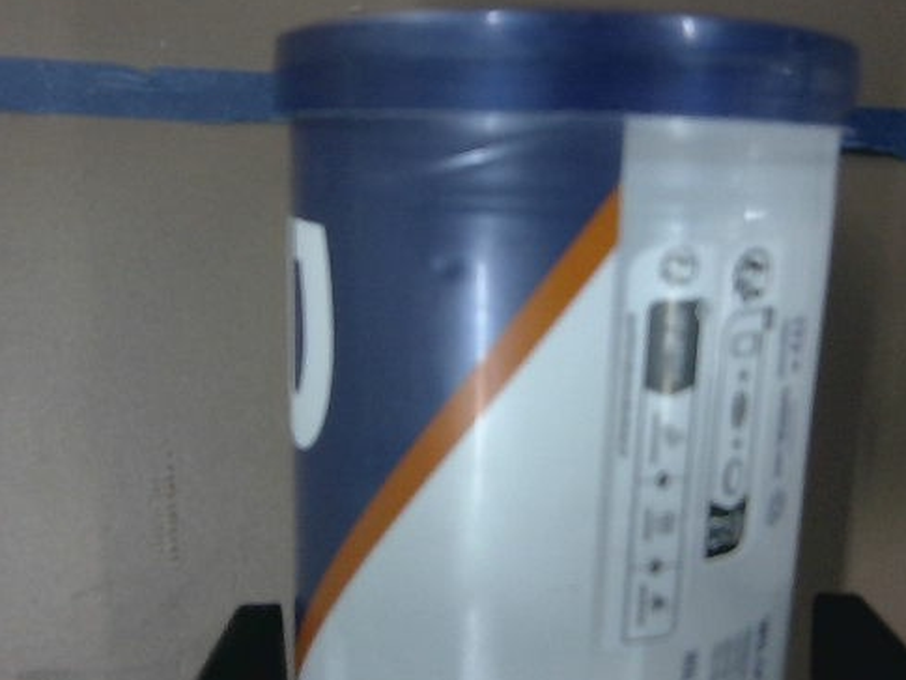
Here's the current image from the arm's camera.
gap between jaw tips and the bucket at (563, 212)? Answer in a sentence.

It measures 98 mm.

